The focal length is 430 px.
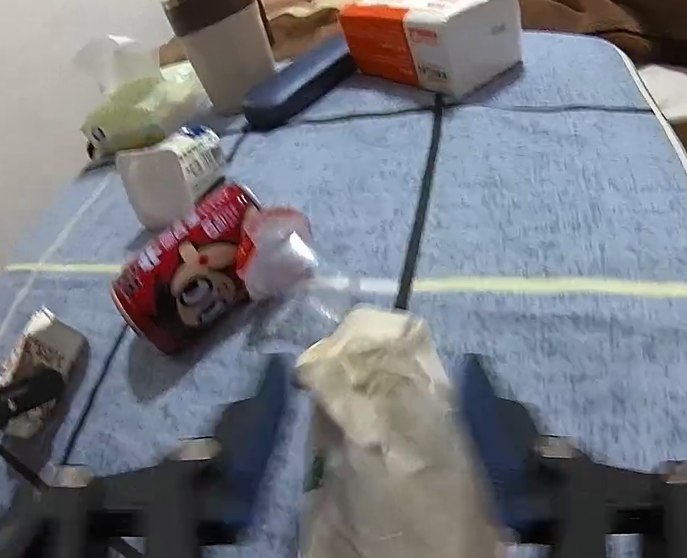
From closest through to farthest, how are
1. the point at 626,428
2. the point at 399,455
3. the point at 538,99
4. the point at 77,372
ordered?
the point at 399,455, the point at 626,428, the point at 77,372, the point at 538,99

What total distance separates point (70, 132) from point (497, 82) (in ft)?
4.570

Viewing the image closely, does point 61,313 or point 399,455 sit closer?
point 399,455

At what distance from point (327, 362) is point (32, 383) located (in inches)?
7.29

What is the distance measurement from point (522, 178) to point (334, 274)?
0.114 meters

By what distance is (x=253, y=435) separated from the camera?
0.085m

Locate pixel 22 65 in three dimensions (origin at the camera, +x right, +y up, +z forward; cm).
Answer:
(-101.0, 63.8, 94.6)

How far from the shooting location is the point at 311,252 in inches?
8.22

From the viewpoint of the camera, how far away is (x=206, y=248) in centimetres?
19.1

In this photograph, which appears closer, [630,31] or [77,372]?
[77,372]

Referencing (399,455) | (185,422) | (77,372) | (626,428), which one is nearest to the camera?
(399,455)

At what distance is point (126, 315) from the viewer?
18.4 cm

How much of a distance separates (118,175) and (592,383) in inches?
16.85

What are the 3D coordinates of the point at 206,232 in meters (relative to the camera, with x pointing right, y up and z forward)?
(-0.063, 0.021, 0.193)

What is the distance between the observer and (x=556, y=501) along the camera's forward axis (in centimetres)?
6.2

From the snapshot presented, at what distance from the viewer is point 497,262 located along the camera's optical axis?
18.9 centimetres

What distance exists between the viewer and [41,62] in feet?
3.303

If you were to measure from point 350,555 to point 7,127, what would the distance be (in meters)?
1.437

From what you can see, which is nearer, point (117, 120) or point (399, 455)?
point (399, 455)

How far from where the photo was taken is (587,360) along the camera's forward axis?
0.146m

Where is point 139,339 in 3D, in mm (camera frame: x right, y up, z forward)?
(-117, -35, 227)

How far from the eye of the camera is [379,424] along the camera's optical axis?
10.1cm

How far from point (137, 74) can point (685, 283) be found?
48.9 centimetres
